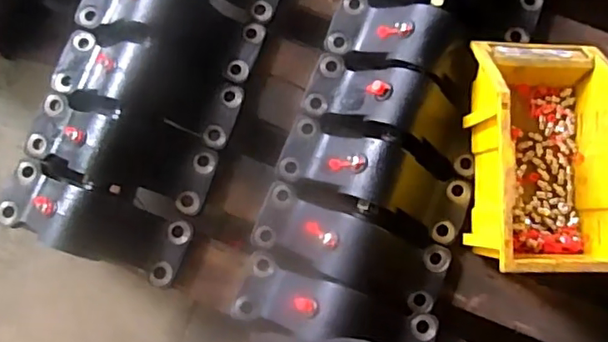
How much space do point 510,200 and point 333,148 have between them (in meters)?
0.20

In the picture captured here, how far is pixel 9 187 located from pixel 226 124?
0.892 ft

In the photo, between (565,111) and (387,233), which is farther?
(565,111)

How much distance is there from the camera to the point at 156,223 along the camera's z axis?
670mm

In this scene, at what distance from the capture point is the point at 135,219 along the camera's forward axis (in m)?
0.66

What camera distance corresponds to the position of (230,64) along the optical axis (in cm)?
69.2

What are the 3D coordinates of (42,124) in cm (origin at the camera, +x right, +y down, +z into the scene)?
(-31.2, -5.5, 68.8)

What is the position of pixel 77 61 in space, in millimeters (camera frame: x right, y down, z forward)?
(-274, -132, 696)

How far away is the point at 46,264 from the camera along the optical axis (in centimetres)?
83.1

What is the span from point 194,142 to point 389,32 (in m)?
0.26

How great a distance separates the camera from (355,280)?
599 mm

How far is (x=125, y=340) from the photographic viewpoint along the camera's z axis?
0.80 meters

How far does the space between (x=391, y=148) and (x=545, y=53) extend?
0.21 m

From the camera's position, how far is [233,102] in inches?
27.17

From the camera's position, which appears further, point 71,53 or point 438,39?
point 71,53

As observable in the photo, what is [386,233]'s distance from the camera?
615 millimetres

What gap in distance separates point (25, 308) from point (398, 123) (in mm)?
587

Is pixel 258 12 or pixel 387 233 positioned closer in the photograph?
pixel 387 233

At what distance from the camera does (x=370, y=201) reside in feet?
2.01

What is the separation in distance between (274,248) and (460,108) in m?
0.27

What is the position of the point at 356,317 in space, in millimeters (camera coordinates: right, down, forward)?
(55, 151, 595)
